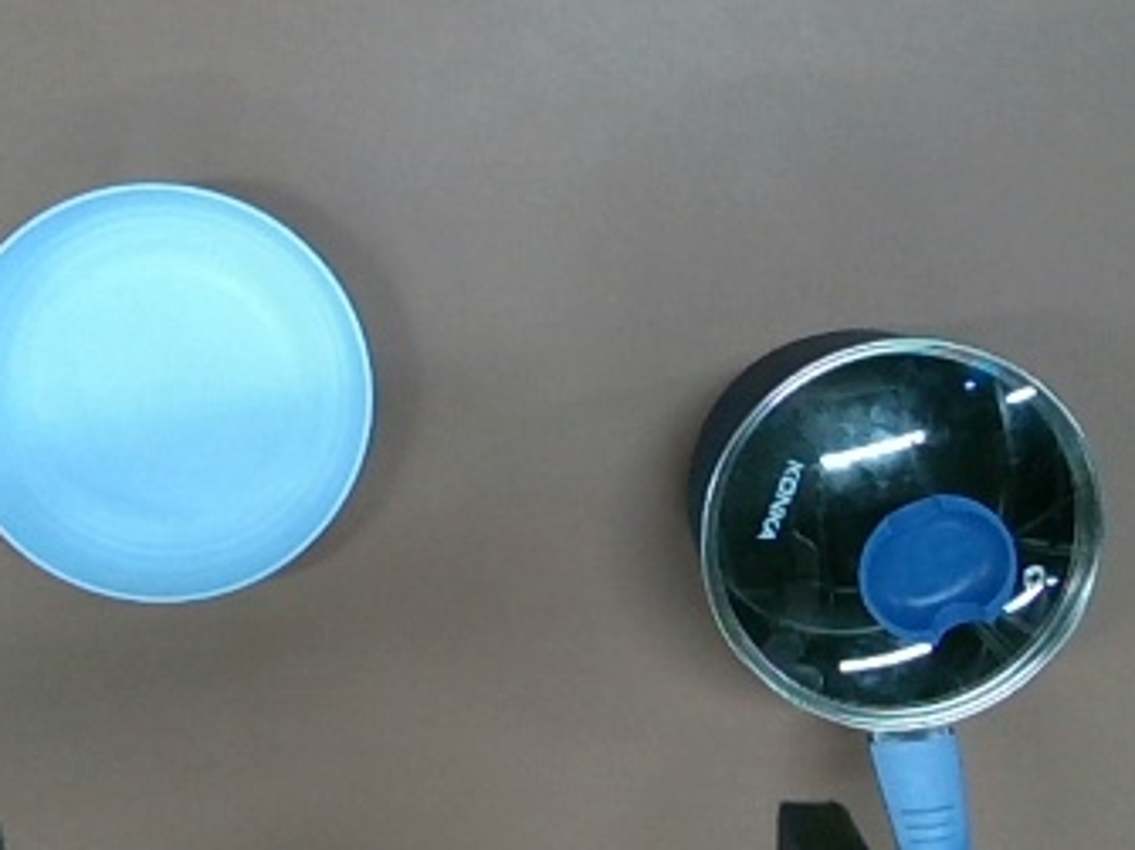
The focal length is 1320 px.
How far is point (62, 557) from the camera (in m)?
0.63
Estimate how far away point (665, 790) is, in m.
0.66
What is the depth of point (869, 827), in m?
0.66
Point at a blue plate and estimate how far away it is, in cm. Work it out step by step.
Position in the image: (157, 367)
Edge pixels: (157, 184), (157, 601)
Size in pixels = 601 - 184 = 417 px
True size ≈ 19.8 cm
Distance = focal length * true size / size in pixels = 1320 * 19.8 / 417 = 62.7 cm
